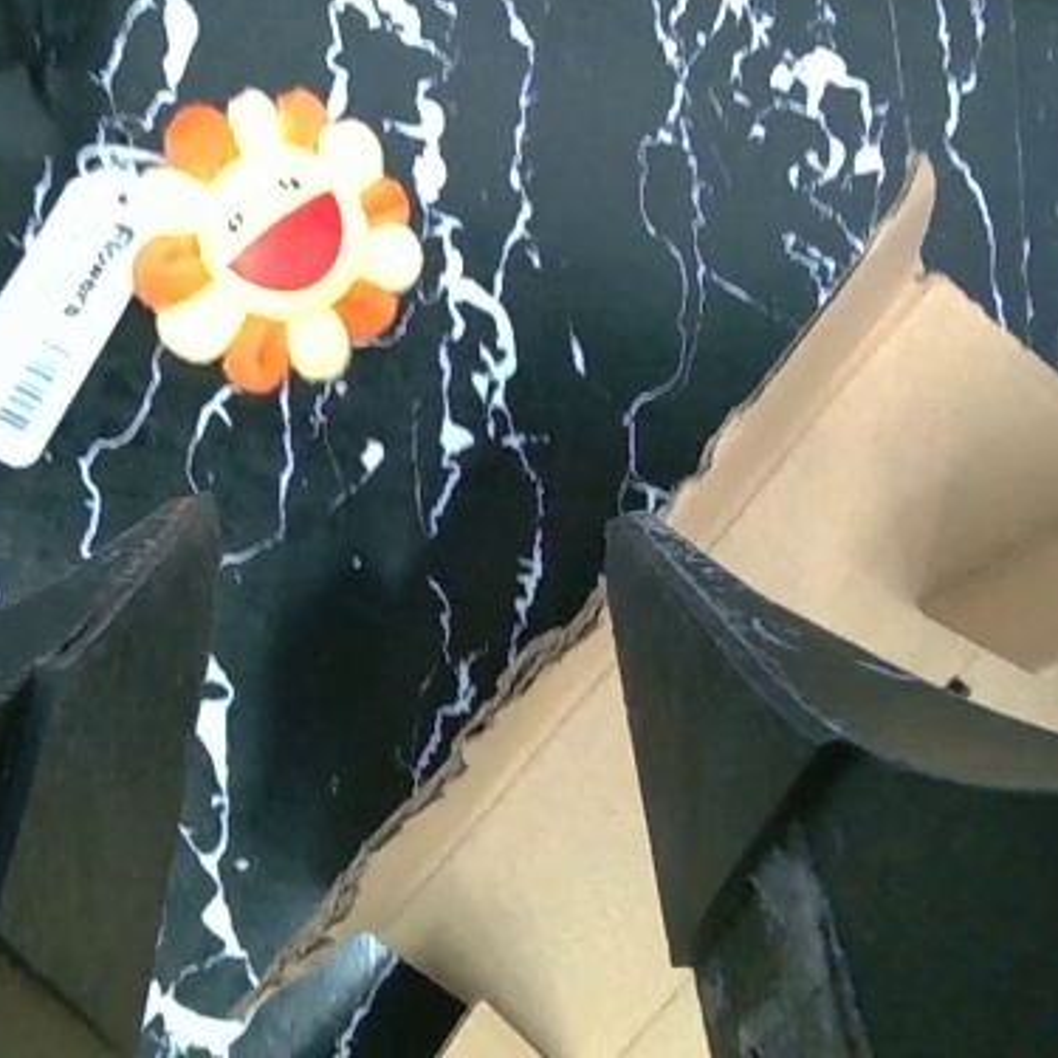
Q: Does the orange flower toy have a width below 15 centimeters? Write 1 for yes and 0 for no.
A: 1
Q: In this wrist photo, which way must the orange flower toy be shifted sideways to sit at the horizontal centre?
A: right
